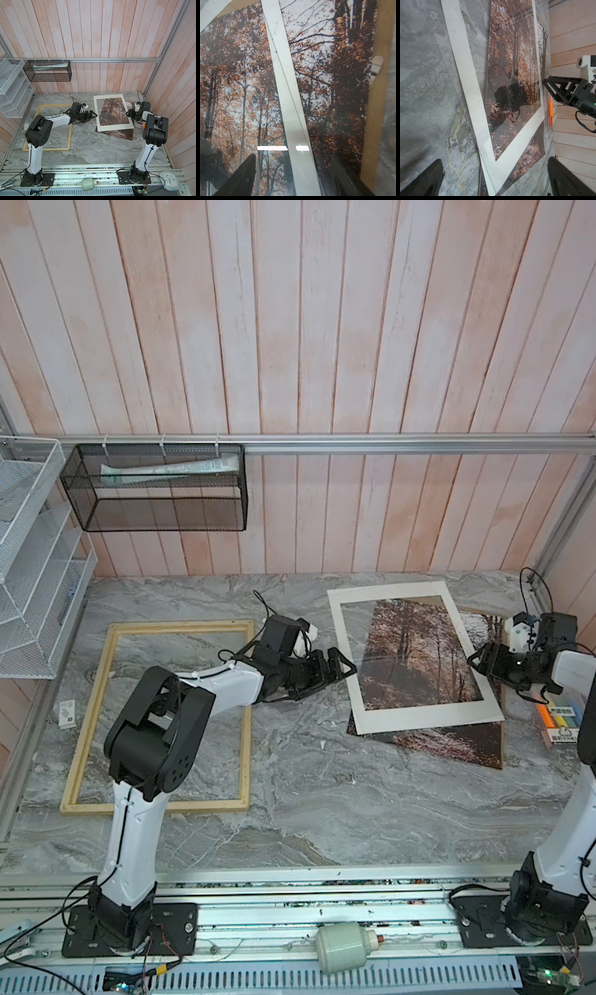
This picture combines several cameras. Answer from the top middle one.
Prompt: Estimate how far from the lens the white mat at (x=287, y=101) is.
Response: ~11.9 cm

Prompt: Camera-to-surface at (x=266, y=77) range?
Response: ~13.5 cm

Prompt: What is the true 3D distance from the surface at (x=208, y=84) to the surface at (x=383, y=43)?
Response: ~24.0 cm

